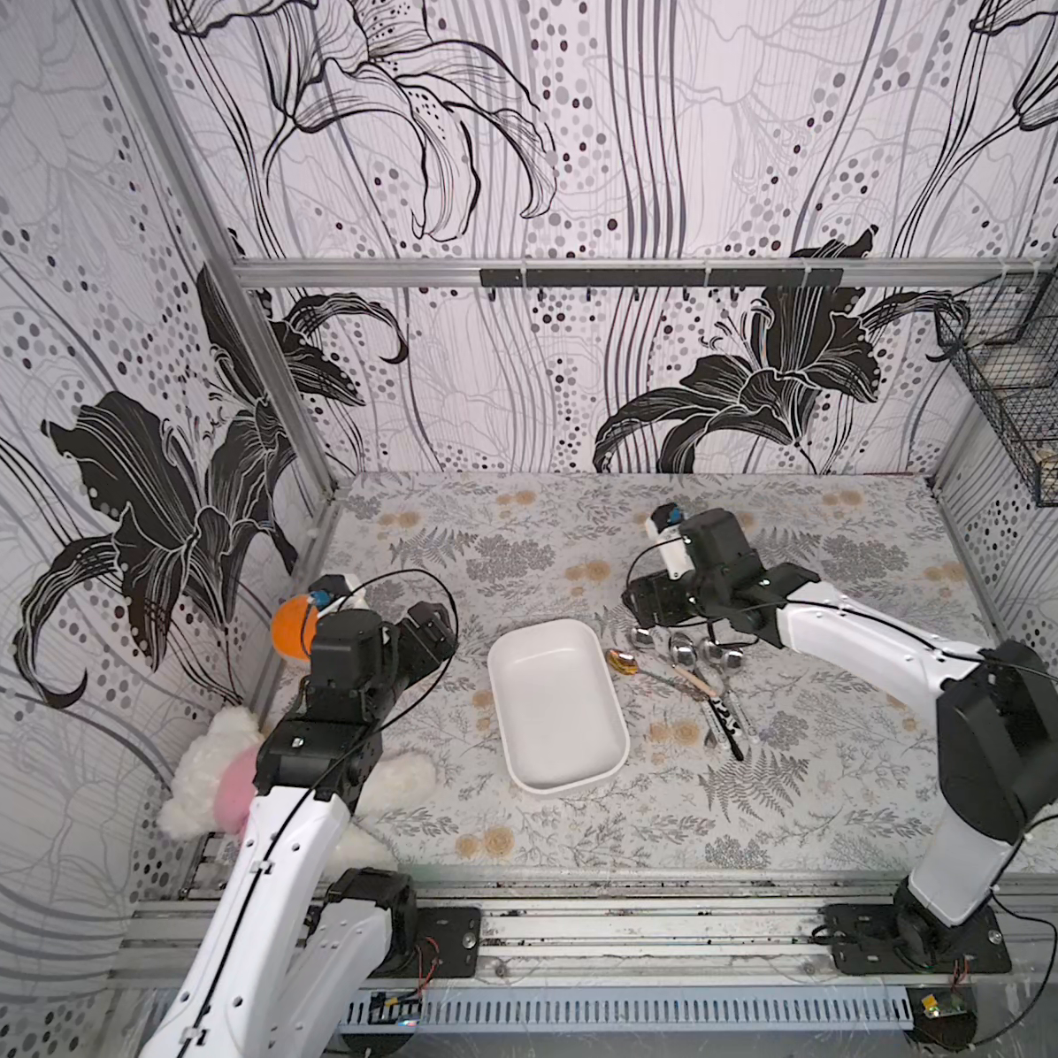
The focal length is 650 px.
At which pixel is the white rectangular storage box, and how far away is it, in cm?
(560, 707), 94.0 cm
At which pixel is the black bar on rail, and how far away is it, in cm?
(490, 278), 92.4 cm
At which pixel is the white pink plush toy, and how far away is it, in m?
(219, 775), 0.778 m
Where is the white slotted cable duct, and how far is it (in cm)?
(776, 1004), 71.6 cm
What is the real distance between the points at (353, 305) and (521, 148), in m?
0.352
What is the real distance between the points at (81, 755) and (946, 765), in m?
0.861
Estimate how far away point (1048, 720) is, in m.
0.490
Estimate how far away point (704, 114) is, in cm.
80.4
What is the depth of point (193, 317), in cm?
87.5
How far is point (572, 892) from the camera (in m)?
0.807
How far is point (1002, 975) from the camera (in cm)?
72.5
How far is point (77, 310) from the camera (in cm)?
67.7
